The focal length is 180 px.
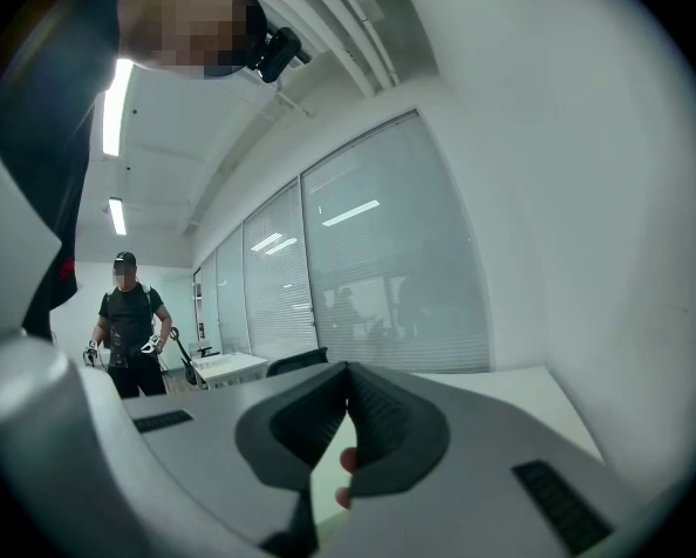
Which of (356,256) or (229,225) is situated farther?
(229,225)

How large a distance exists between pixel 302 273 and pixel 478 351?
3.942 feet

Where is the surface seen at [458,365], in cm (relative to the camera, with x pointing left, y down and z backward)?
(-54.2, 42.7, -74.0)

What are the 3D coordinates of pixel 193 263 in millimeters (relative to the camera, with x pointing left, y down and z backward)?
(3632, -351, -3399)

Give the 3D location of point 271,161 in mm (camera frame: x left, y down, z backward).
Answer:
(854, -1300, -1648)

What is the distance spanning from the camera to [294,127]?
4.806 ft

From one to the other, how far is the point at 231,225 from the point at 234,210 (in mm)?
215

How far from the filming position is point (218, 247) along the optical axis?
242.0cm

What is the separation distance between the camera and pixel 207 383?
100.2cm

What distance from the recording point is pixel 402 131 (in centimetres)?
89.7

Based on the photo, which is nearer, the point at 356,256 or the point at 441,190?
the point at 441,190

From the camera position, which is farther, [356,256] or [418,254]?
[356,256]

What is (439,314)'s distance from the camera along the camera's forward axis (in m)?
0.804

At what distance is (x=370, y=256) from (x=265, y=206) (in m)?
1.338

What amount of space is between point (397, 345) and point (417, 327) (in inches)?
5.94

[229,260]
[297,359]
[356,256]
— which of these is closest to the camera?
[297,359]

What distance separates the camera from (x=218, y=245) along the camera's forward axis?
241.2 centimetres

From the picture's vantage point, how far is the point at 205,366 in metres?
1.279

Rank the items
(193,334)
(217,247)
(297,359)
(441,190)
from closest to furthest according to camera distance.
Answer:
(297,359), (441,190), (217,247), (193,334)

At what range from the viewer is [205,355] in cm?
221.5

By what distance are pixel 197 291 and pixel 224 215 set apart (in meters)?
2.234

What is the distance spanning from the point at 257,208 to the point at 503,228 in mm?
2091

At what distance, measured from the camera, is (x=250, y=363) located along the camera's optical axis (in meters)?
1.404
